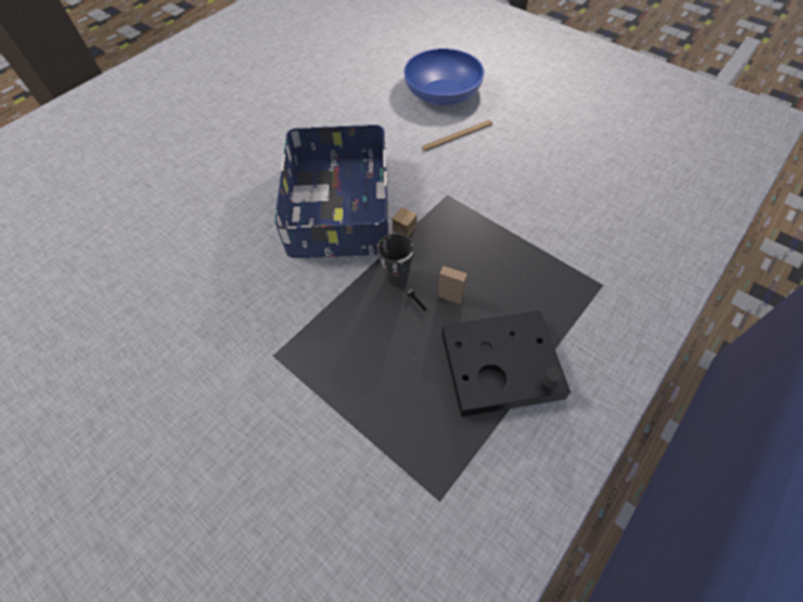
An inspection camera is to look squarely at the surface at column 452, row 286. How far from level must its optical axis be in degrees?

~0 degrees.

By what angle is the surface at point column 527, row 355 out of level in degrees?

~0 degrees.

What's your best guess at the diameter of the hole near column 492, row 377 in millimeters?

~37 mm.

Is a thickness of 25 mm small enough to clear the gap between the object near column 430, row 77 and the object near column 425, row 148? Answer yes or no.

Yes.

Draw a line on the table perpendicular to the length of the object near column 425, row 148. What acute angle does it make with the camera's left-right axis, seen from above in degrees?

~63 degrees.

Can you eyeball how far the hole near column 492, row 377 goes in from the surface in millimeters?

~17 mm.

